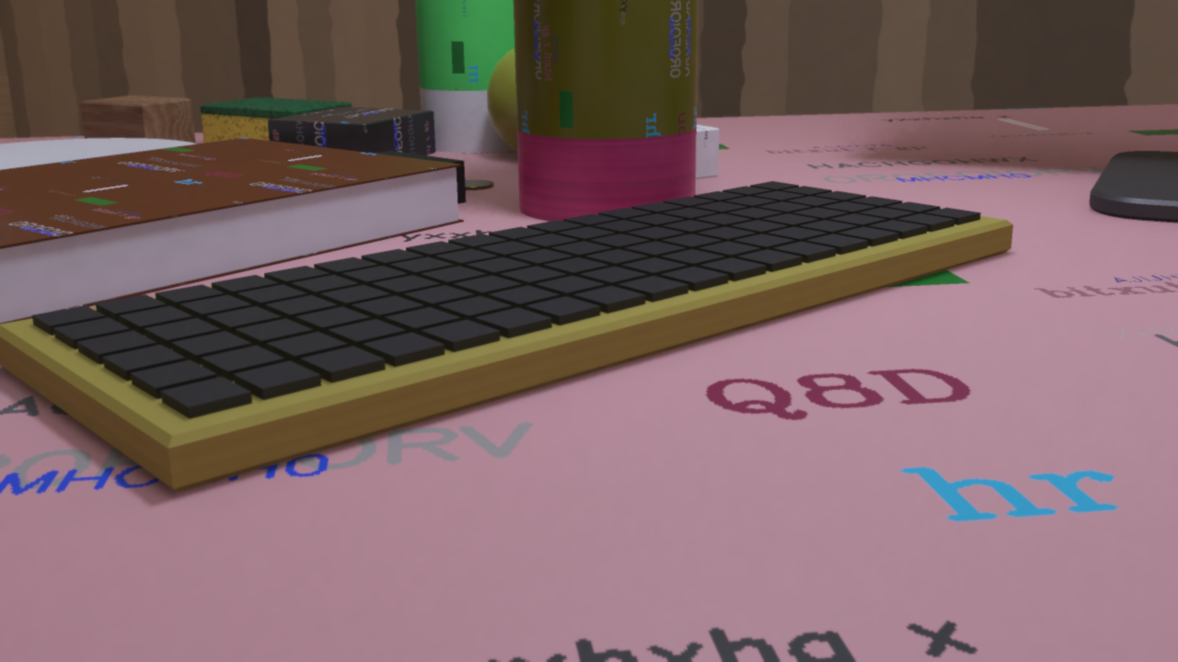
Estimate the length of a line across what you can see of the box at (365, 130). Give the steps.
Physical size ~ 10.4 cm
Edge pixels: (268, 126), (433, 133)
Apparent size = sqrt((433 - 268)**2 + (133 - 126)**2) = 165 px
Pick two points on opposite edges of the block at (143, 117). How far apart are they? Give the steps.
Physical size ~ 7.2 cm
Edge pixels: (82, 115), (193, 120)
Apparent size = sqrt((193 - 82)**2 + (120 - 115)**2) = 111 px
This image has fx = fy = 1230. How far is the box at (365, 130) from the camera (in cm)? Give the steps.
Distance from the camera = focal length * physical size / apparent size = 1230 * 10.4 / 165 = 77.5 cm
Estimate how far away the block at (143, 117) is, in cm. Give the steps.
Distance from the camera = focal length * physical size / apparent size = 1230 * 7.2 / 111 = 79.8 cm
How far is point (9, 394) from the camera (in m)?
0.35
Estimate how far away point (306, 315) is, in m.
0.36
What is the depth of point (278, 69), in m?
3.52
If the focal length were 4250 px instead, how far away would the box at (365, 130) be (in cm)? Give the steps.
Distance from the camera = focal length * physical size / apparent size = 4250 * 10.4 / 165 = 267.9 cm
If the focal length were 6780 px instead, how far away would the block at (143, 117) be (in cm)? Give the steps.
Distance from the camera = focal length * physical size / apparent size = 6780 * 7.2 / 111 = 439.8 cm
